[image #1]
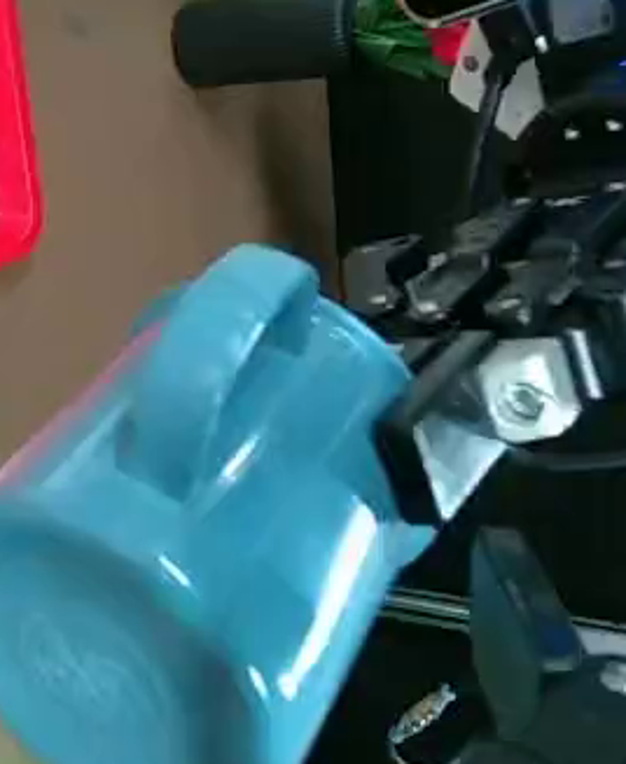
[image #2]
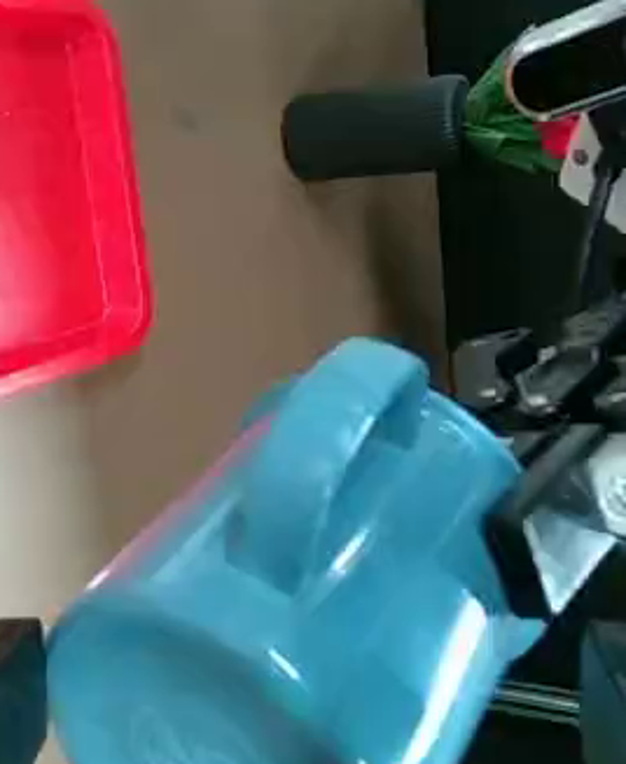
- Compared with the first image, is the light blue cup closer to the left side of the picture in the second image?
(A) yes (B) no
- B
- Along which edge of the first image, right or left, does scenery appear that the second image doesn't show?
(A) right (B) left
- A
